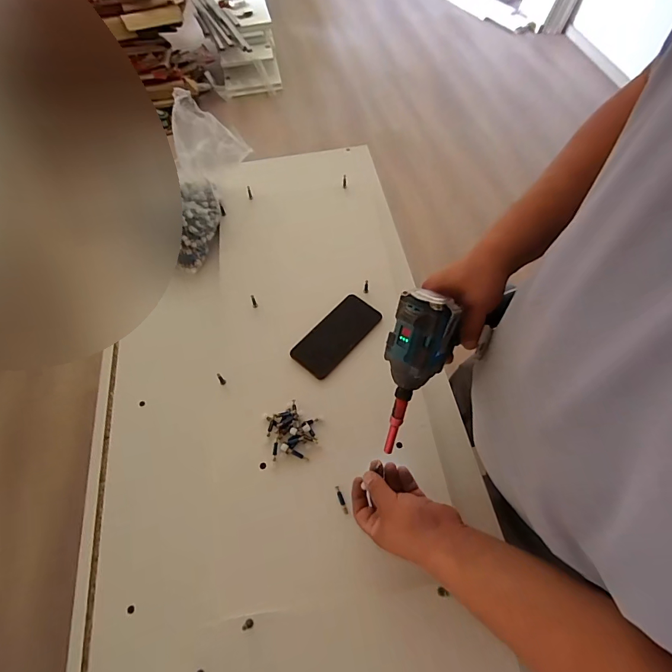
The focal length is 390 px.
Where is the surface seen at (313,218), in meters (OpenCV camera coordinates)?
(-0.051, -0.270, 0.906)

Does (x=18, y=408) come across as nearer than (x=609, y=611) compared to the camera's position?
No

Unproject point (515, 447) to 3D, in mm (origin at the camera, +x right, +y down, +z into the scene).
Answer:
(173, 108, 382)

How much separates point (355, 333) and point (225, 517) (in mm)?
400

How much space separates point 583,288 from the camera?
307 millimetres

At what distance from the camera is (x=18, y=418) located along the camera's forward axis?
6.042 ft

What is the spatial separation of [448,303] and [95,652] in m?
0.624

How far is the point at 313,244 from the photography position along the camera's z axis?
904 mm

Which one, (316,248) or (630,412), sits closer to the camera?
(630,412)

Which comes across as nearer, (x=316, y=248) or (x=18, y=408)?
(x=316, y=248)

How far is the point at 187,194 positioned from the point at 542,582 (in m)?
0.872

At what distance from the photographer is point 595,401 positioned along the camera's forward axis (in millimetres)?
289

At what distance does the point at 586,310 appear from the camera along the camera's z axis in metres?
0.302

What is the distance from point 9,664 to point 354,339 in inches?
63.58

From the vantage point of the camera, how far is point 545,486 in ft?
1.159

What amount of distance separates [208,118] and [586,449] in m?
0.840

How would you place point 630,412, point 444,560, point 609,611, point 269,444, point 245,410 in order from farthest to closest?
point 245,410 → point 269,444 → point 444,560 → point 609,611 → point 630,412

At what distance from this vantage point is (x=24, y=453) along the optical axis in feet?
5.824

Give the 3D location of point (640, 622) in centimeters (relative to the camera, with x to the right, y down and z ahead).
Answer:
(20.4, 19.2, 26.5)

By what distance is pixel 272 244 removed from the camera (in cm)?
88.9

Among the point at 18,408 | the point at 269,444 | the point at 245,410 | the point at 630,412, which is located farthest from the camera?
the point at 18,408

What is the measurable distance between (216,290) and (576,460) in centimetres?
72.5

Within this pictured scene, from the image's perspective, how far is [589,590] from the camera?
1.172 feet
